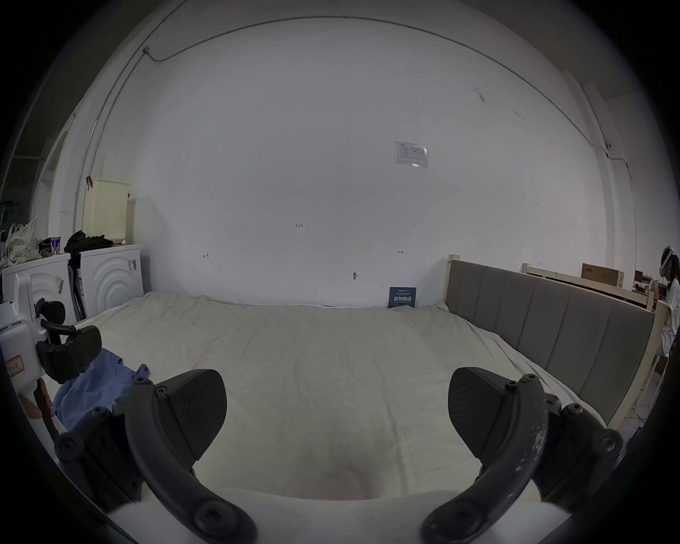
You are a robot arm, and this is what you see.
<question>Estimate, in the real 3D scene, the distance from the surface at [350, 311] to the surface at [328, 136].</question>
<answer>around 104.3cm</answer>
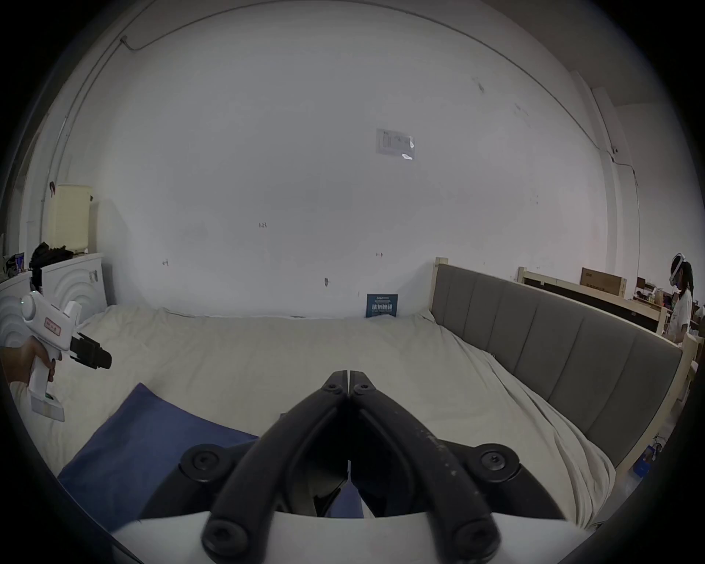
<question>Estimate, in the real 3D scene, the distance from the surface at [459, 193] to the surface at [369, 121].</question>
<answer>around 66.5cm</answer>
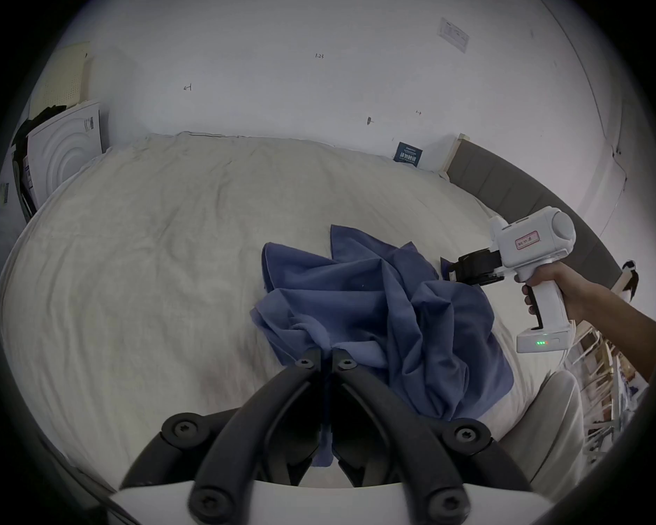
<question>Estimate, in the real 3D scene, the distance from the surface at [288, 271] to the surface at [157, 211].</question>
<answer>around 27.4cm</answer>
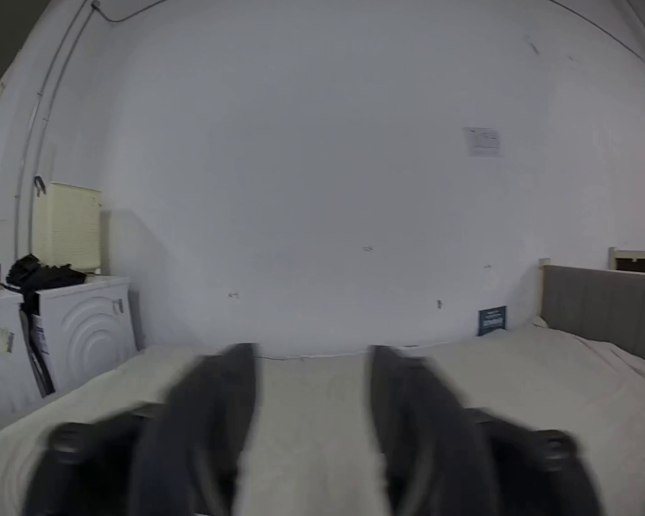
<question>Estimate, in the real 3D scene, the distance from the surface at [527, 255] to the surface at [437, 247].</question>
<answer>around 54.6cm</answer>
